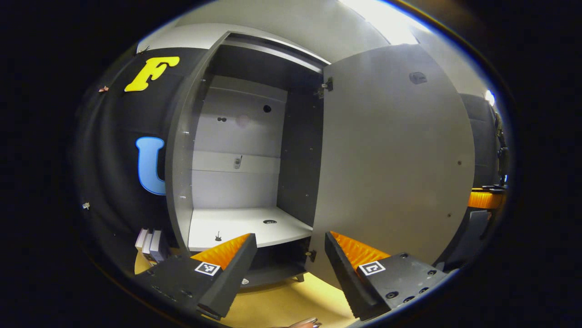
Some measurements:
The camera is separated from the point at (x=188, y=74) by 177 mm.
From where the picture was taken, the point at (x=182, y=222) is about 226 mm away.
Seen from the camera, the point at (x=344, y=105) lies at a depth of 327 mm.
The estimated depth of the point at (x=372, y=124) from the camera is 263 mm.
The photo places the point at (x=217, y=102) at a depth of 487 mm.
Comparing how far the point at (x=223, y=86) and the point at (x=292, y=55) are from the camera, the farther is the point at (x=223, y=86).
